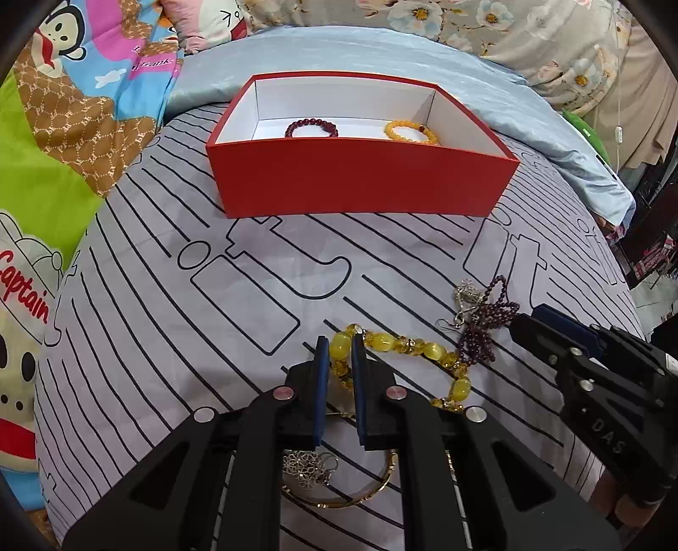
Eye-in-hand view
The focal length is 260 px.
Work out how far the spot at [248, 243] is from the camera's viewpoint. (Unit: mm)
174 millimetres.
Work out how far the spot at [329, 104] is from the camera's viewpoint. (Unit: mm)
271 millimetres.
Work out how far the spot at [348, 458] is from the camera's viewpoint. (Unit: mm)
111 millimetres.
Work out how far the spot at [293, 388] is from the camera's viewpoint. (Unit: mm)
80 millimetres.
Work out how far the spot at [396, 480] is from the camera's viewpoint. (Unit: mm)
104 millimetres.
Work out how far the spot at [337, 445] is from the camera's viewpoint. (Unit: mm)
114 millimetres.
